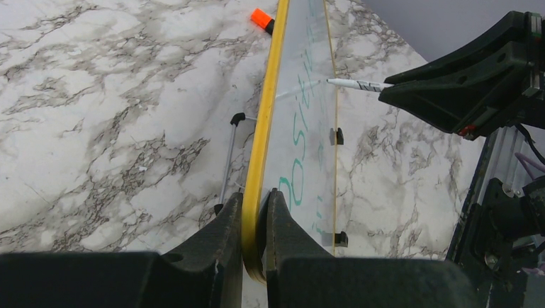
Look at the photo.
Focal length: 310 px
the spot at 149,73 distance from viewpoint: 0.415 m
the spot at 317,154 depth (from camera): 0.283 m
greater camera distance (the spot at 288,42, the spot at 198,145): the spot at 198,145
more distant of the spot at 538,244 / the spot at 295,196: the spot at 538,244
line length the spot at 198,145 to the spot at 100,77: 0.149 m
